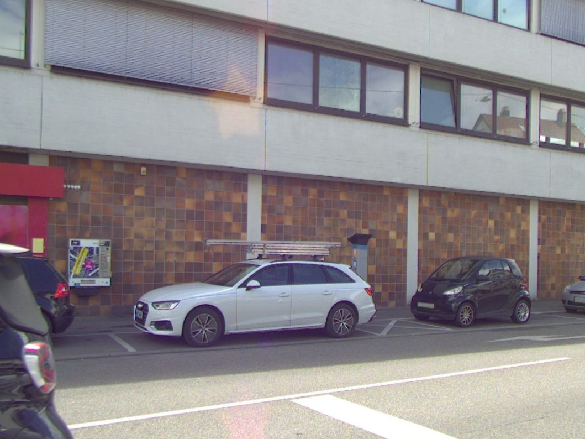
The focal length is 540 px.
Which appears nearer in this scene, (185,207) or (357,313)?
(357,313)

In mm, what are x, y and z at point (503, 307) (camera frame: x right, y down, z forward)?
(4994, 2017, 13104)

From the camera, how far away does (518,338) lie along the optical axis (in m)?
10.4

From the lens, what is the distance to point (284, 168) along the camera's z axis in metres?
14.1

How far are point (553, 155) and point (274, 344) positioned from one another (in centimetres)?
1392

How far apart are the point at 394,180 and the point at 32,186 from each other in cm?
996

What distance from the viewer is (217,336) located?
949 centimetres

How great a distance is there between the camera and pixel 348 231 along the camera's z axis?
15.6 m

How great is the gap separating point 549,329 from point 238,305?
22.3ft

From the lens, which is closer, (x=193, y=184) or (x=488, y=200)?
(x=193, y=184)

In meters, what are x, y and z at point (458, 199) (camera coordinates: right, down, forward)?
(5.24, -0.59, 17.66)

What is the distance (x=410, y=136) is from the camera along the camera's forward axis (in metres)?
16.1

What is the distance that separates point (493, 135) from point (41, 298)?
1808cm

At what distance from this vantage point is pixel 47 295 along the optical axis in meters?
2.62

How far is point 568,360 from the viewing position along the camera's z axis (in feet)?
26.4

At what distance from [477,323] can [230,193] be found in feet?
21.7

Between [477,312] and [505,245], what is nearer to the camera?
[477,312]

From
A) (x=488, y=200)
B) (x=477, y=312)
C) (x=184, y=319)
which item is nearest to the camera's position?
(x=184, y=319)

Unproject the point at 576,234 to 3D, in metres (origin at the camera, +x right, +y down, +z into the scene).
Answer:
(10.28, 0.55, 20.34)

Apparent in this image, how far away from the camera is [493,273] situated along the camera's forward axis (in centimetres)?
1322

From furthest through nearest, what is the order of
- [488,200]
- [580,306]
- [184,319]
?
1. [488,200]
2. [580,306]
3. [184,319]

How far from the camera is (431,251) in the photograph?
55.9ft

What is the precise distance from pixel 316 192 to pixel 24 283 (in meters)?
12.9
